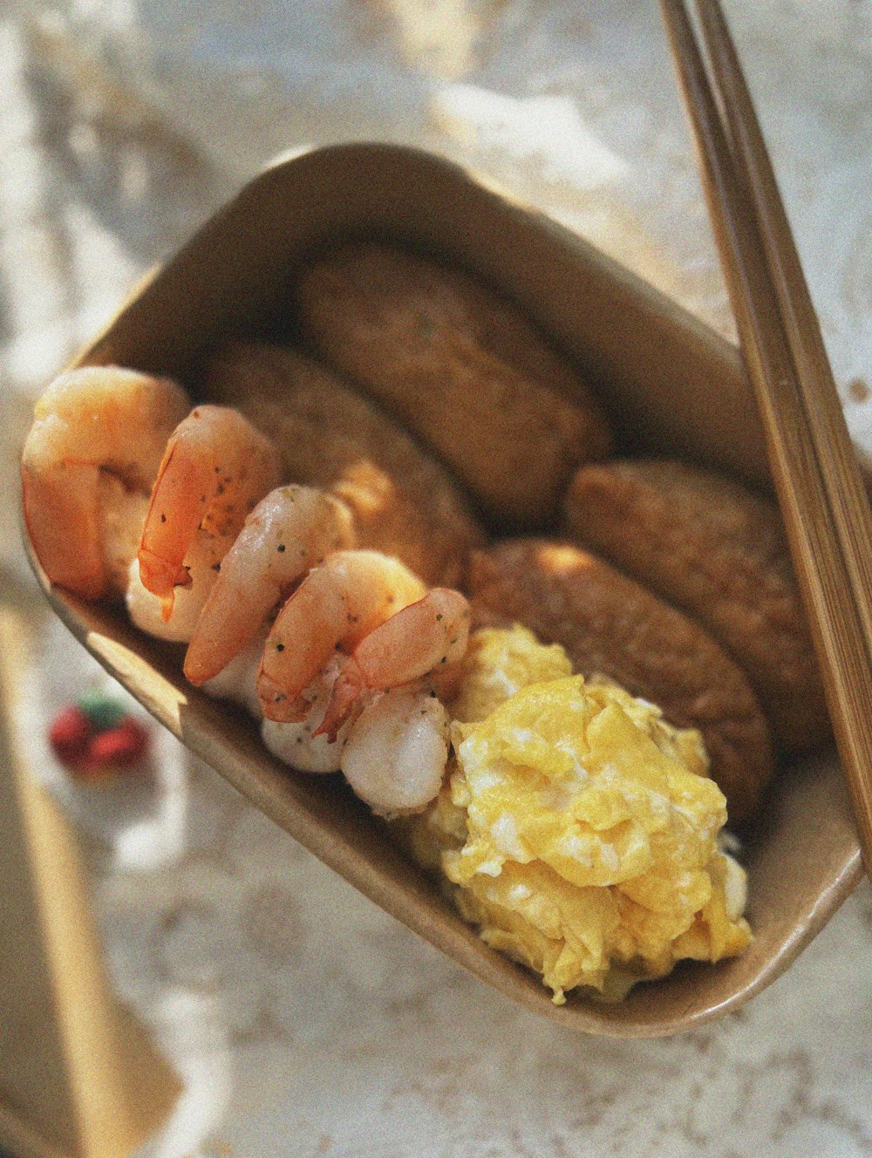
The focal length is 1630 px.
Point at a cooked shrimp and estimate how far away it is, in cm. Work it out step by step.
Pixel: (95, 470)
Opposite edges: (63, 586), (120, 368)
Apparent span = √((120 − 63)² + (586 − 368)²) = 225 px
Physical span ≈ 4.4 cm
Depth = focal length × physical span / apparent span = 1630 × 4.4 / 225 = 31.9 cm
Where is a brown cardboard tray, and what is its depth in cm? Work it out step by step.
Pixel: (646, 415)
Opposite edges: (306, 158), (695, 1019)
Apparent span = √((695 − 306)² + (1019 − 158)²) = 945 px
Physical span ≈ 19.7 cm
Depth = focal length × physical span / apparent span = 1630 × 19.7 / 945 = 34.0 cm
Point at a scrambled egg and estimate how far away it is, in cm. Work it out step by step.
Pixel: (581, 825)
Opposite edges: (469, 657), (674, 960)
Apparent span = √((674 − 469)² + (960 − 657)²) = 366 px
Physical span ≈ 6.7 cm
Depth = focal length × physical span / apparent span = 1630 × 6.7 / 366 = 29.8 cm
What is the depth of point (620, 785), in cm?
29.6
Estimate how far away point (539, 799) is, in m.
0.297
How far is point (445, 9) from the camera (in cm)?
40.1
